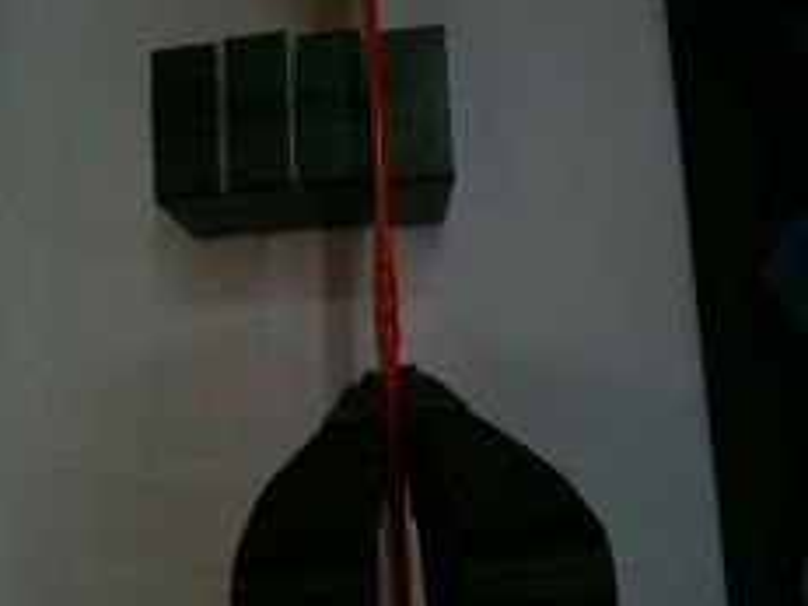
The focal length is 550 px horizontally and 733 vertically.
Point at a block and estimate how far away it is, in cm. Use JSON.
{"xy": [183, 78], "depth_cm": 16.1}
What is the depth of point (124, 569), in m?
0.189
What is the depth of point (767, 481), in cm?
17.6
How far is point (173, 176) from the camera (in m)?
0.159
